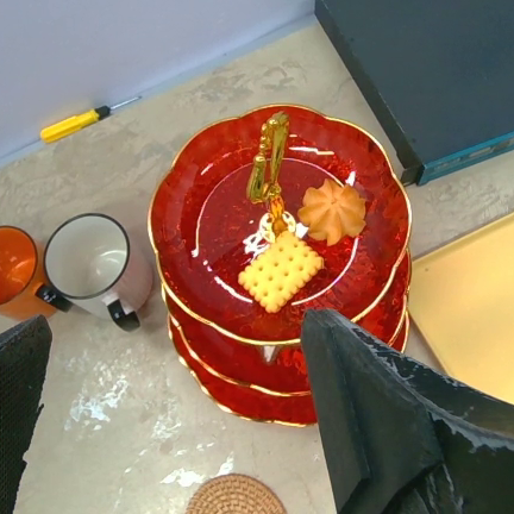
If you're looking at the white mug at x=89, y=269 in the image and want to look at the orange mug at x=1, y=273 next, which way do you shift your gaze, left or right?
left
If the photo is rotated 180 degrees, on which side of the orange mug at x=1, y=273 does the white mug at x=89, y=269 appear, left or right?
left
